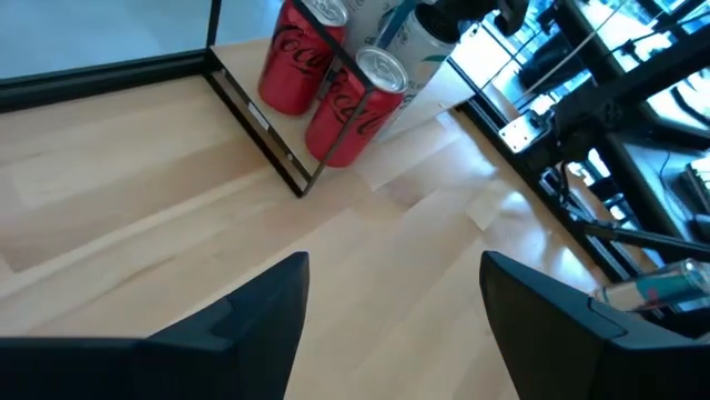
Q1. How much distance separates the camera from the surface at 392,368?
A1. approximately 370 mm

Q2. How much distance separates the camera from the surface at 59,302?
A2. approximately 272 mm

Q3. How much distance separates the camera from the surface at 53,323?
A3. approximately 265 mm

Q4. How much distance separates the camera from the surface at 560,201?
A4. approximately 642 mm

Q5. How much distance separates the camera from the surface at 397,138?
A5. approximately 551 mm

